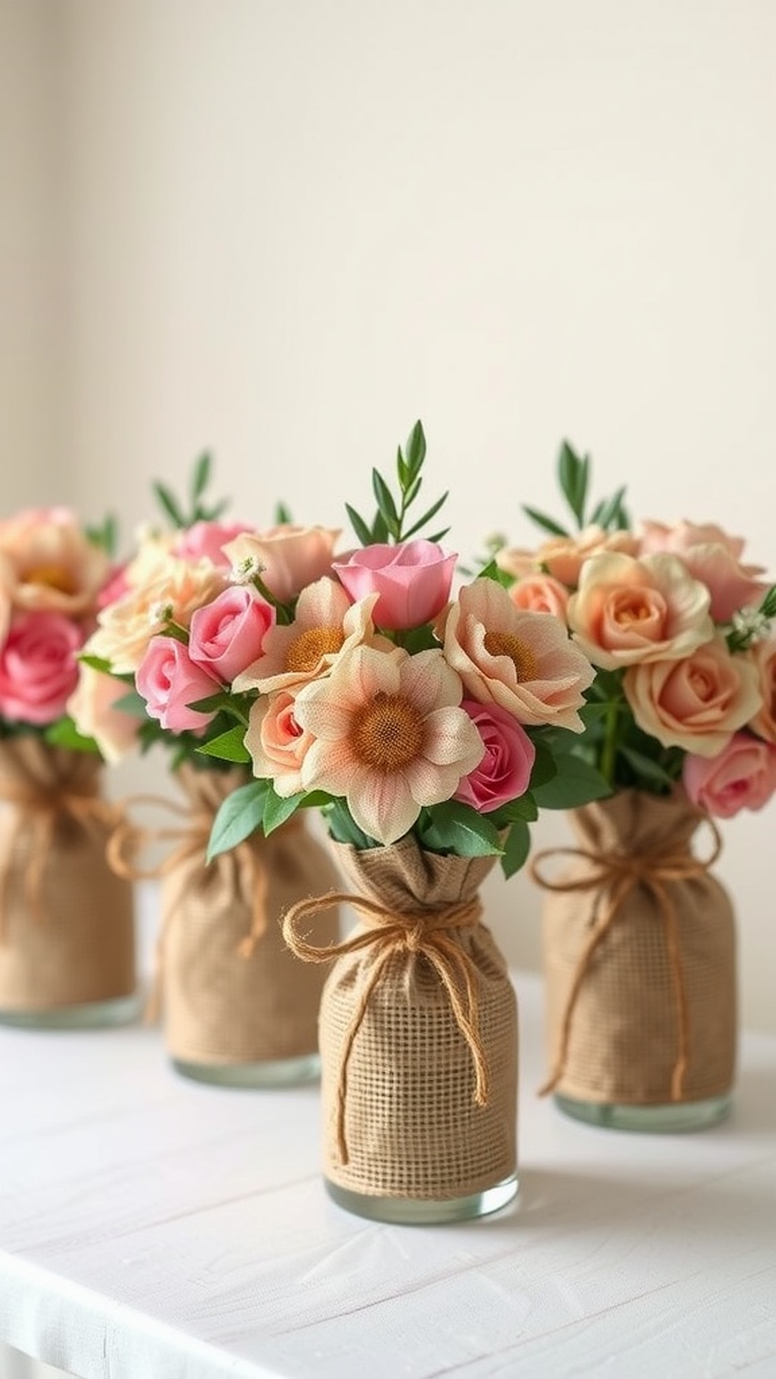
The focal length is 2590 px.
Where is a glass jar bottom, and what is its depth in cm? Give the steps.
Position in the image: (423, 1205)
Edges: (338, 1205), (515, 1196)
Apparent size = sqrt((515 - 338)**2 + (1205 - 1196)**2) = 177 px
Physical size ~ 7.3 cm
Distance = focal length * physical size / apparent size = 2590 * 7.3 / 177 = 106.8 cm
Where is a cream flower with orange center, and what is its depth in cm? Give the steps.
Position in the image: (387, 737)
Edges: (376, 648), (398, 838)
Apparent size = sqrt((398 - 376)**2 + (838 - 648)**2) = 191 px
Physical size ~ 7.3 cm
Distance = focal length * physical size / apparent size = 2590 * 7.3 / 191 = 99.0 cm
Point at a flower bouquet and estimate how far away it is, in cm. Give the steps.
Position in the image: (404, 831)
Edges: (410, 435), (433, 1218)
Apparent size = sqrt((433 - 410)**2 + (1218 - 435)**2) = 783 px
Physical size ~ 31.6 cm
Distance = focal length * physical size / apparent size = 2590 * 31.6 / 783 = 104.5 cm
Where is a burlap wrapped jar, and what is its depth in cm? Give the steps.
Position in the image: (414, 1041)
Edges: (403, 841), (429, 1220)
Apparent size = sqrt((429 - 403)**2 + (1220 - 841)**2) = 380 px
Physical size ~ 15.6 cm
Distance = focal length * physical size / apparent size = 2590 * 15.6 / 380 = 106.3 cm
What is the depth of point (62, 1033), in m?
1.355
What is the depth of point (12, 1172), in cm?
112.7
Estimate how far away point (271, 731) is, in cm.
101.7
